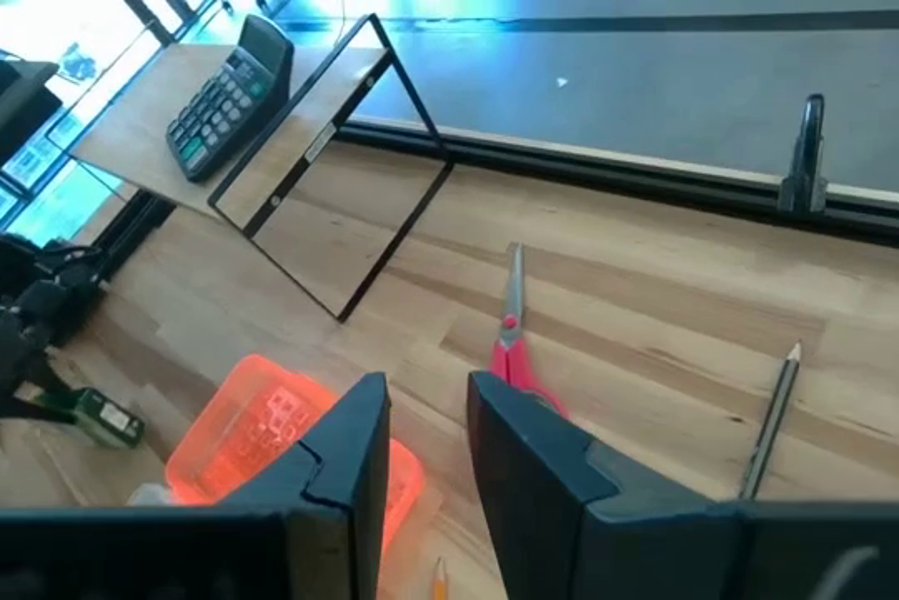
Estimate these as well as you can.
> what's the side-to-side gap from the fingers to the pencil seen at (789,372)
Tell me briefly.
Probably 0.237 m right.
> Determine how far the end effector tips are from the red-handled scissors. Tell me briefly.
The gap is 0.308 m.
> How far ahead of the fingertips is the pencil seen at (789,372), measured along the gripper's pointing direction? Tell me briefly.
0.196 m.
